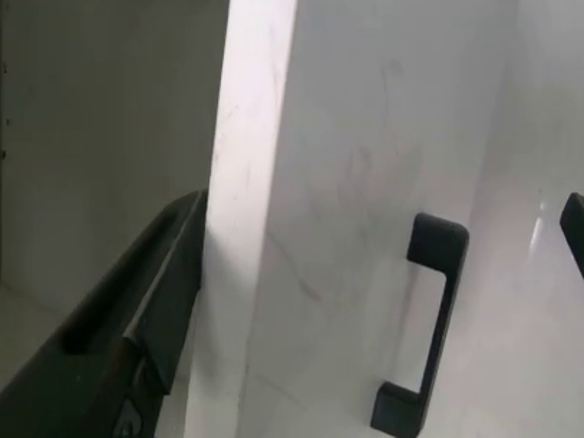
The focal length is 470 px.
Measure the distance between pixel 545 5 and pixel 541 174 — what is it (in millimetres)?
195

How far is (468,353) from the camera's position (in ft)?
1.89

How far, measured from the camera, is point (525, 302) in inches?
21.05

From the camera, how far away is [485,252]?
0.56 metres

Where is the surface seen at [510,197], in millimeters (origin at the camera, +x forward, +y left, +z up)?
(541, -265, 26)

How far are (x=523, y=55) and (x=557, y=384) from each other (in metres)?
0.40

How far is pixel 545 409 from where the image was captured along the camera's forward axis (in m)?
0.53

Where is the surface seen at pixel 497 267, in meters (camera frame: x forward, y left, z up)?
(0.553, -0.255, -0.061)

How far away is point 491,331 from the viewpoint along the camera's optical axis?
22.02 inches

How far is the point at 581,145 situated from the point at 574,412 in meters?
0.32

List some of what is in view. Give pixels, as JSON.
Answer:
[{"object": "drawer handle", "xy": [439, 329]}]

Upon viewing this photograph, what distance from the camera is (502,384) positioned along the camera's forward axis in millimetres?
554

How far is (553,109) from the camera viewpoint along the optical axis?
51.0 centimetres

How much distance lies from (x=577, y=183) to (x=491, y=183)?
3.83 inches

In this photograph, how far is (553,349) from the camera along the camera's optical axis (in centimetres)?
51.9
